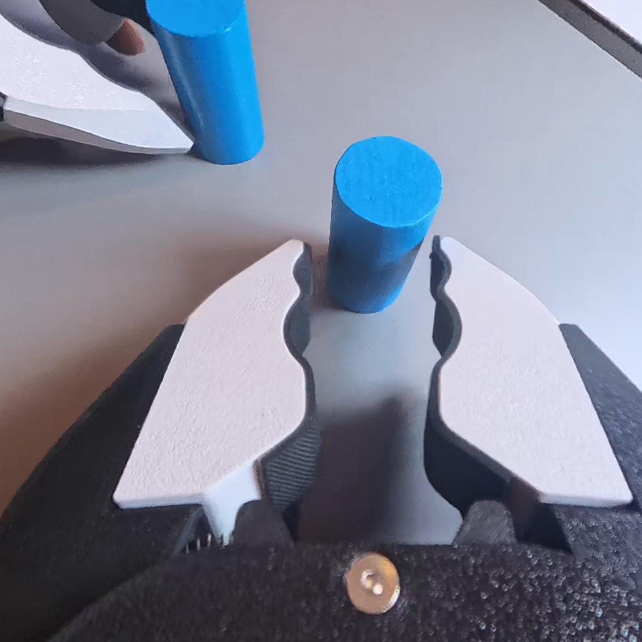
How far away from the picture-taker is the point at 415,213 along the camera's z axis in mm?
109

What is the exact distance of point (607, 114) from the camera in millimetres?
201

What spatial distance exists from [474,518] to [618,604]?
0.017 m

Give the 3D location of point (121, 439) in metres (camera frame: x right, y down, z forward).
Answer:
(-0.030, 0.018, 0.077)

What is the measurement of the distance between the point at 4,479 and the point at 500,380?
146 mm

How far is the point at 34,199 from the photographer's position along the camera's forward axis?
0.179 meters

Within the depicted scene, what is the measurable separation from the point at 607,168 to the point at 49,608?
9.39 inches

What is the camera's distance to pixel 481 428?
0.071m

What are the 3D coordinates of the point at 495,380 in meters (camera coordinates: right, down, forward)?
(0.032, 0.010, 0.078)

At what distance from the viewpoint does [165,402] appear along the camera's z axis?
3.23 inches

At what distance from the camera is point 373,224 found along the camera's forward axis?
110 mm

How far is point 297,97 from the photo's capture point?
0.653ft

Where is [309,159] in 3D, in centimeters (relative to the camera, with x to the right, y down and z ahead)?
(-0.4, -7.1, 18.8)

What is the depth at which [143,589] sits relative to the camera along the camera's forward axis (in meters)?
0.056

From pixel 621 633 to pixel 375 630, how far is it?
2.5cm

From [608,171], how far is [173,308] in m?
0.201

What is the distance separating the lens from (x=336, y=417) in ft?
0.507
